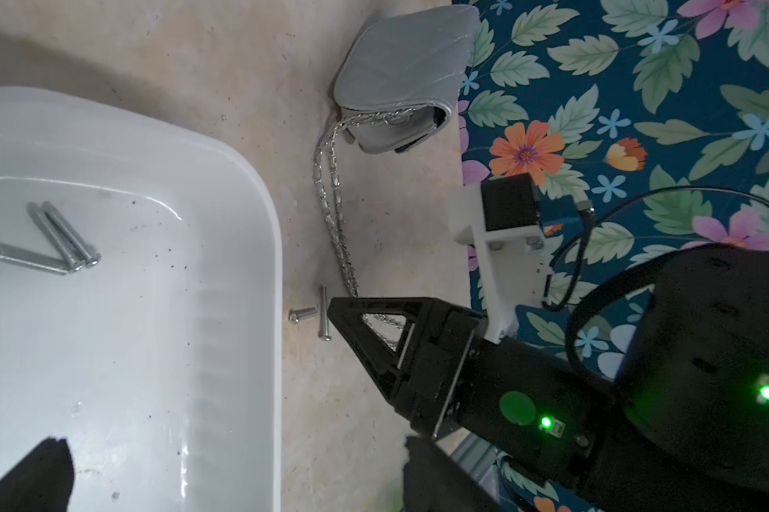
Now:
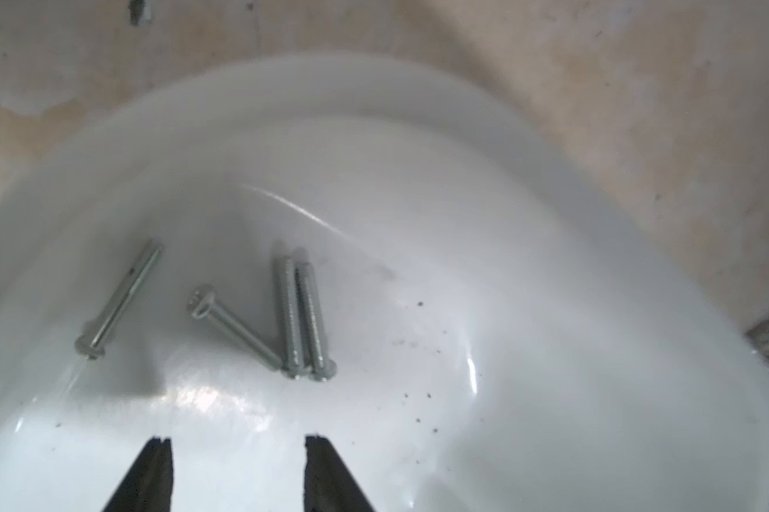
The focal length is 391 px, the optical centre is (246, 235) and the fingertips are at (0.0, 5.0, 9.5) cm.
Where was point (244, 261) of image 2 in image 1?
[11, 220]
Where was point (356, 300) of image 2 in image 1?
[95, 215]
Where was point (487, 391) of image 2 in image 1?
[199, 231]
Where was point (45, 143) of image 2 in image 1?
out of view
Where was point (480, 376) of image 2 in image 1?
[191, 225]
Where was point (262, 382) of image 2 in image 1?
[58, 281]
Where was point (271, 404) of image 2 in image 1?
[71, 290]
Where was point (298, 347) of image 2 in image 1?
[70, 254]
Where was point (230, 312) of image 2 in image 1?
[17, 253]
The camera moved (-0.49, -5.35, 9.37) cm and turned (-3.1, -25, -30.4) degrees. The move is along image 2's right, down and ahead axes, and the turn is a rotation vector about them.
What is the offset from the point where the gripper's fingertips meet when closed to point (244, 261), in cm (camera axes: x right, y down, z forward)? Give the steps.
Same point in image 1: (11, 220)
Lens distortion: small
Without the rotation = (11, 220) rotated by (3.1, 25, 30.4) degrees = (236, 141)
Parallax in y = 141 - 261 = -120 px
Pixels from centre = 141 - 235 = -94 px
Depth = (focal length * move down - pixels from centre * move ahead) / parallax = (391 * (-5.35) - (-94) * 9.37) / (-120) = (-2091.85 - (-880.78)) / (-120) = -1211.07 / (-120) = 10.1 cm
Right of the camera = (x - centre x) * depth / focal length = (244 - 246) * 10.1 / 391 = -0.1 cm
Down from the camera = (y - centre y) * depth / focal length = (261 - 235) * 10.1 / 391 = 0.7 cm
From the fingertips = (right, down, depth) - fingertips = (-0.1, 0.7, 10.1) - (0.0, 5.0, 9.5) = (-0.1, -4.3, 0.6) cm
Between the fingers? no
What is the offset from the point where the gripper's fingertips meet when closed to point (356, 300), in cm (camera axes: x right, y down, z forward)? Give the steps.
Same point in image 1: (95, 215)
Lens distortion: small
Without the rotation = (95, 215) rotated by (3.1, 25, 30.4) degrees = (299, 169)
Parallax in y = 169 - 300 = -131 px
Pixels from centre = 169 - 235 = -66 px
Depth = (focal length * move down - pixels from centre * move ahead) / parallax = (391 * (-5.35) - (-66) * 9.37) / (-131) = (-2091.85 - (-618.42)) / (-131) = -1473.43 / (-131) = 11.2 cm
Right of the camera = (x - centre x) * depth / focal length = (356 - 246) * 11.2 / 391 = 3.2 cm
Down from the camera = (y - centre y) * depth / focal length = (300 - 235) * 11.2 / 391 = 1.9 cm
From the fingertips = (right, down, depth) - fingertips = (3.2, 1.9, 11.2) - (0.0, 5.0, 9.5) = (3.2, -3.1, 1.7) cm
Between the fingers? no
